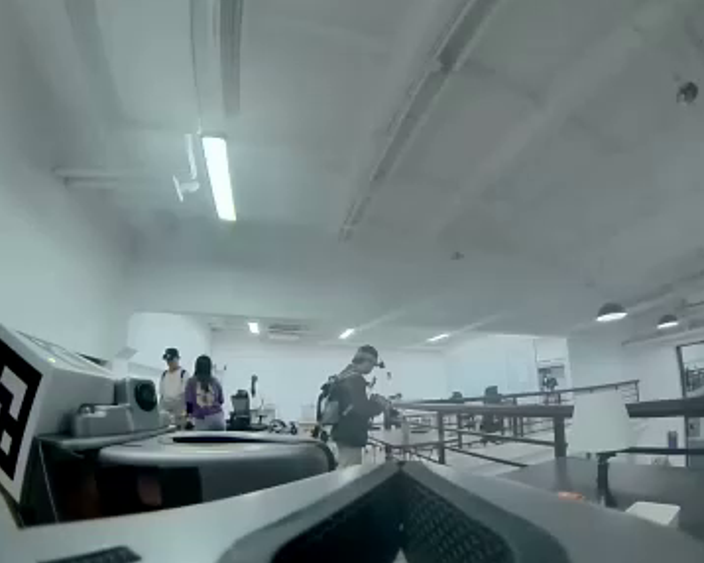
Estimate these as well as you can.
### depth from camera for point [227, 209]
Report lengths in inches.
112.4 inches

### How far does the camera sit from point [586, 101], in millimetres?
2070 millimetres

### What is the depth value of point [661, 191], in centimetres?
265.1 centimetres

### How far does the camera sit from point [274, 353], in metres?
5.966 metres

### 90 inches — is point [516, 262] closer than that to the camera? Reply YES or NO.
NO

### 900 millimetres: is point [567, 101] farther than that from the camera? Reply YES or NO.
YES

